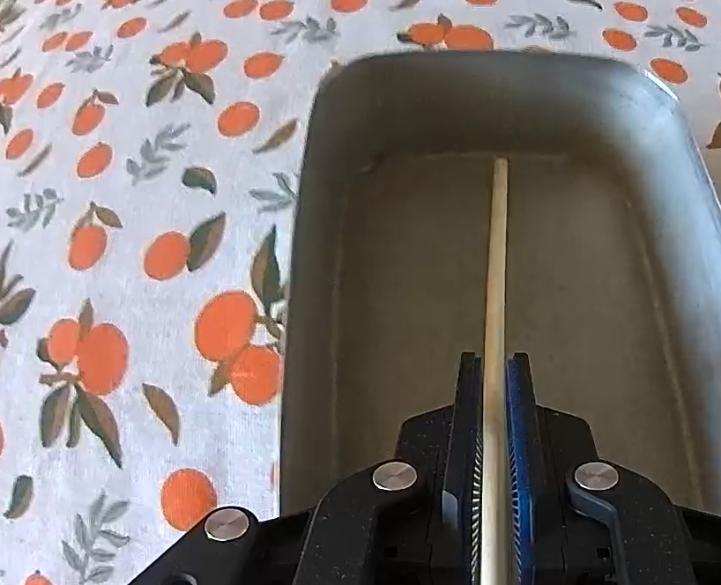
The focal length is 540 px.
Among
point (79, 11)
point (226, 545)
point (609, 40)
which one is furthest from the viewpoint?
point (79, 11)

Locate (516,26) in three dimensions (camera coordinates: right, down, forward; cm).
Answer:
(7.7, -14.0, 25.2)

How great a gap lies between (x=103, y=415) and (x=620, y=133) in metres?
0.220

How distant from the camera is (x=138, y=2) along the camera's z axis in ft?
0.992

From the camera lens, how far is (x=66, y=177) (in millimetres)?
236

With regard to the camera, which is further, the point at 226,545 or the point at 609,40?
the point at 609,40

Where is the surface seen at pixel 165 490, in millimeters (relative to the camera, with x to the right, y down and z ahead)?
(-69, 66, 168)

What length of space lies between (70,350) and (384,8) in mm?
230

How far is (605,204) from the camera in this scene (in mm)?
193

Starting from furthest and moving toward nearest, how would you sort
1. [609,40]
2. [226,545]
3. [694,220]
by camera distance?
[609,40] > [694,220] > [226,545]

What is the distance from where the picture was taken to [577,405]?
162 mm

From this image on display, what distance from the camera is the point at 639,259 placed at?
0.181 metres

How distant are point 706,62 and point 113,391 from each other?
324 mm

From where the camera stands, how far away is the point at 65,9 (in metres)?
0.317

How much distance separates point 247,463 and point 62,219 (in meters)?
0.144

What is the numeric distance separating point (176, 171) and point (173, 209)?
0.021 metres

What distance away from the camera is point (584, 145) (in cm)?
19.4

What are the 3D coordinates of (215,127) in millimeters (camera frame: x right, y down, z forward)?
(-70, -73, 237)

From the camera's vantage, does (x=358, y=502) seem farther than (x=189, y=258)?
No

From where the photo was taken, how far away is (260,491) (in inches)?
6.49

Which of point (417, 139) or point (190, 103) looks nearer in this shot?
point (417, 139)

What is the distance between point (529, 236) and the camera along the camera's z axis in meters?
0.191

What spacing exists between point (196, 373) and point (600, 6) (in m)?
0.281
